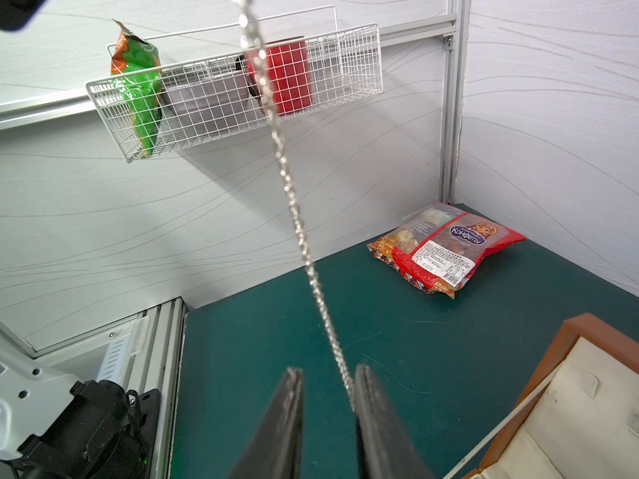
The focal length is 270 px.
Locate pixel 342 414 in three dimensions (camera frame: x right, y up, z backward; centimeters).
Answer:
(3.3, -22.4, -37.5)

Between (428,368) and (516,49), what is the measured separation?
1.843 ft

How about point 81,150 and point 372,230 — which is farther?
point 372,230

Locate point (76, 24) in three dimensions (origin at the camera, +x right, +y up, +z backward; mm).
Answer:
(-342, 283, -376)

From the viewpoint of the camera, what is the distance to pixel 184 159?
1.641ft

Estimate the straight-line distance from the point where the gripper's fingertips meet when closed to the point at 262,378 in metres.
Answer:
0.39

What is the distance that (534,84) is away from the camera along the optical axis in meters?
0.48

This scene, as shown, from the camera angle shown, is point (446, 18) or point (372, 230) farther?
point (372, 230)

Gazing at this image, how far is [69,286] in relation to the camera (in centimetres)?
52.4

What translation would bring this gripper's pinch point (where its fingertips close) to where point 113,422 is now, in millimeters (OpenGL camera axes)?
(-211, -125, -184)

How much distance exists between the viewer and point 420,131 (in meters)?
0.65

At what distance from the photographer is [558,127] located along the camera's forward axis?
0.47 metres

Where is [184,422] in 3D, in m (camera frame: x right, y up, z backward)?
(-0.197, -0.249, -0.403)

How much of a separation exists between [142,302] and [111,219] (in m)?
0.18

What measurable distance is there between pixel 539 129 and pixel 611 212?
17.8 centimetres

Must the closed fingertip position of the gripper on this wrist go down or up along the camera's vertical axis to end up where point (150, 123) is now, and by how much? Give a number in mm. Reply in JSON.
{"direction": "up", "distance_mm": 182}

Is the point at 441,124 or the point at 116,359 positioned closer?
the point at 116,359

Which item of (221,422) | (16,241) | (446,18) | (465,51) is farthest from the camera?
(465,51)

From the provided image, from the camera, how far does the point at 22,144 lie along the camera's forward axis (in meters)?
0.41

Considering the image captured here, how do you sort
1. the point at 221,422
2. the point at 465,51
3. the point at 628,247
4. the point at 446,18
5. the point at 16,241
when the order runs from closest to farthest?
the point at 221,422, the point at 628,247, the point at 16,241, the point at 446,18, the point at 465,51

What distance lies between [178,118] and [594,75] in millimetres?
616

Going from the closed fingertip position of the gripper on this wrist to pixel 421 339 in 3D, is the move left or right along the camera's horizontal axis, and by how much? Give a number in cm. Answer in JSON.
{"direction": "right", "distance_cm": 16.6}

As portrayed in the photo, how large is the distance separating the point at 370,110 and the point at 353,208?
214 millimetres

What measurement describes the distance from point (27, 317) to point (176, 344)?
285mm

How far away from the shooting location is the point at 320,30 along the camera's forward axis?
0.48m

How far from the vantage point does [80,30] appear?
0.38 m

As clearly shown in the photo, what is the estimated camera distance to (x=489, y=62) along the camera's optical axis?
0.55 metres
